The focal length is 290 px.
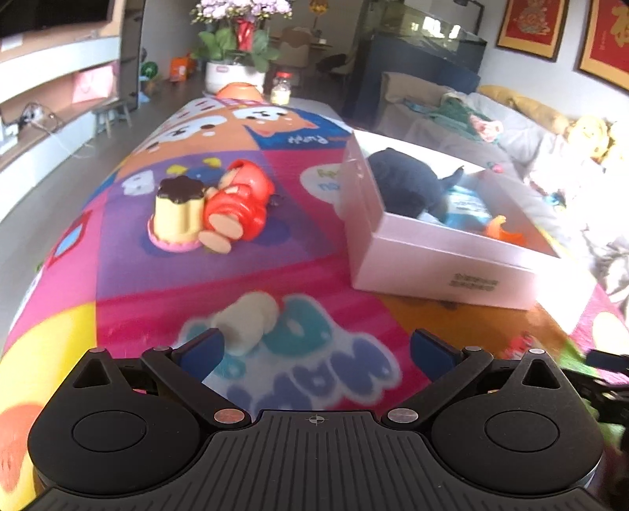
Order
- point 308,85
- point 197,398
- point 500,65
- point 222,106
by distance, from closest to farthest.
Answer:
point 197,398 < point 222,106 < point 500,65 < point 308,85

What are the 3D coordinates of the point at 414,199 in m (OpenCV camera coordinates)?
(0.093, -0.057, 0.263)

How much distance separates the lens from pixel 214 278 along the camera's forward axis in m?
0.197

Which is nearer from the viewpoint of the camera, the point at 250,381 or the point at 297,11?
the point at 250,381

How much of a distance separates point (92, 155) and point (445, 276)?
1.952 m

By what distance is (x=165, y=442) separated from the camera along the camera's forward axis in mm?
47

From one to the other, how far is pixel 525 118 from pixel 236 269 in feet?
6.103

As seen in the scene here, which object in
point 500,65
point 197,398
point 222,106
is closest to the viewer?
point 197,398

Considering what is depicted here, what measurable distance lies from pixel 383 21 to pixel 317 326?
262.5cm

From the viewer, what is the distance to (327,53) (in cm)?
334.2

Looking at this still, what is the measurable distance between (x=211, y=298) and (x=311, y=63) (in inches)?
163.05

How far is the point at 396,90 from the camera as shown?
5.546 feet

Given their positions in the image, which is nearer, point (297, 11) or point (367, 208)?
point (367, 208)

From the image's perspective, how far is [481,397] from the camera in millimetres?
61

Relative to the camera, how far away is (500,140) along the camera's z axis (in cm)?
143.4

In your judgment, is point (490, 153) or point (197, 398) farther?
point (490, 153)

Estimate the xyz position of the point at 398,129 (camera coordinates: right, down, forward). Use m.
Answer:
(0.498, -0.779, 1.588)

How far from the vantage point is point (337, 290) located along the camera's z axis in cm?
21.5

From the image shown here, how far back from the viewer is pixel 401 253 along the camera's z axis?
0.635ft

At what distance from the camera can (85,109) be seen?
1324 millimetres

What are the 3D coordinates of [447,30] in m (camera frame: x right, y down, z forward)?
(1.147, -1.980, 1.758)

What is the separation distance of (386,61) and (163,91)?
2.481 m

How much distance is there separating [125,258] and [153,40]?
3311mm
